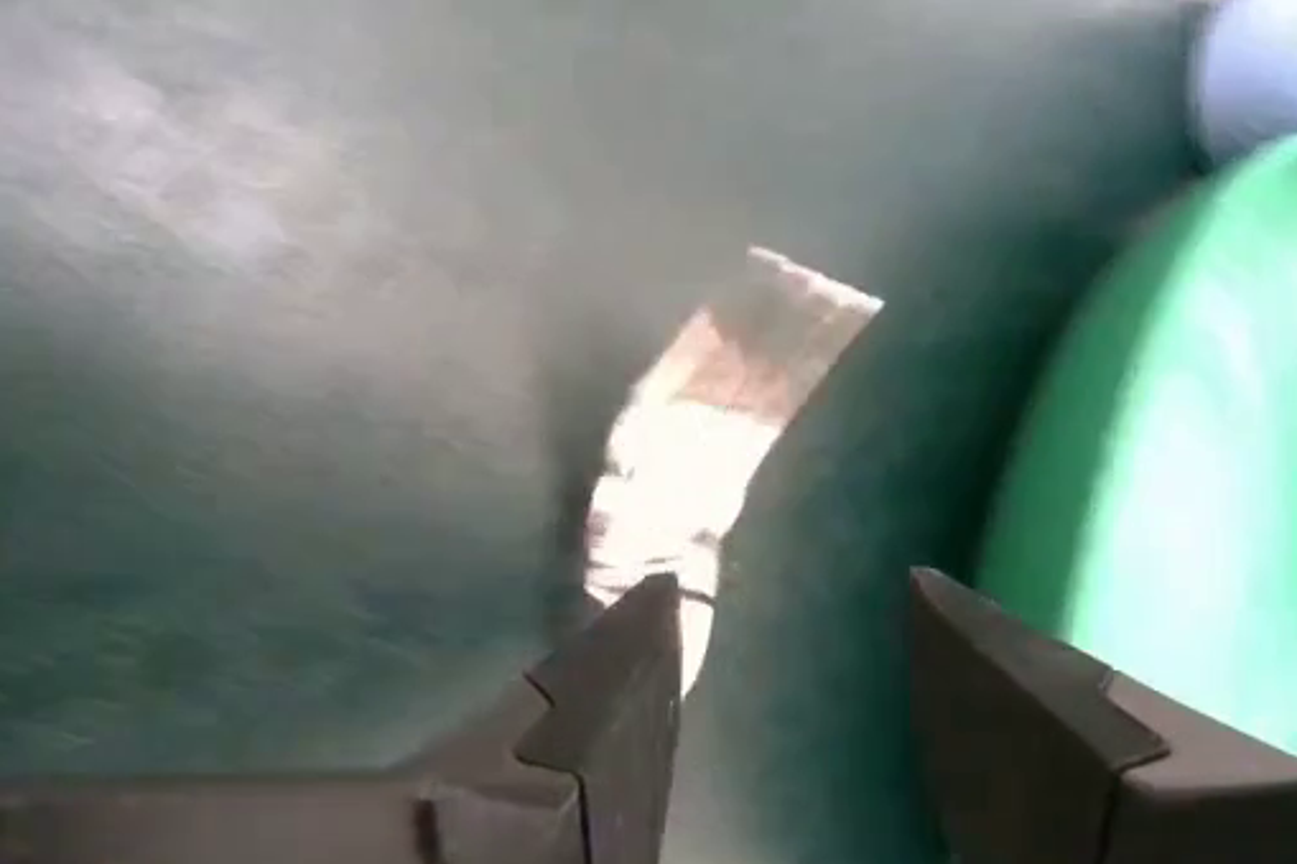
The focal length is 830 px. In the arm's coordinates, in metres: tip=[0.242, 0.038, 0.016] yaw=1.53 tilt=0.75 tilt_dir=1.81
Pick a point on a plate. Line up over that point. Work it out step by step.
Plate: pixel (1191, 434)
Going straight down, the gripper lands at: (669, 567)
Offset right in the picture ≈ 0.184 m
Offset up in the picture ≈ 0.007 m
Picture right, in the arm's axes = (cos(yaw), sin(yaw)) = (cos(1.53), sin(1.53)) = (0.041, 0.999)
Picture up, in the arm's axes = (-sin(yaw), cos(yaw)) = (-0.999, 0.041)
Move = offset right × picture right + offset up × picture up = 0.184 × (0.041, 0.999) + 0.007 × (-0.999, 0.041) = (0.001, 0.184) m
New position = tip + move = (0.242, 0.038) + (0.001, 0.184) = (0.243, 0.222) m
Length of the move = √(0.001² + 0.184²) = 0.184 m
Lined up to begin with (within 0.02 m)? 0.184 ≥ 0.02, so no
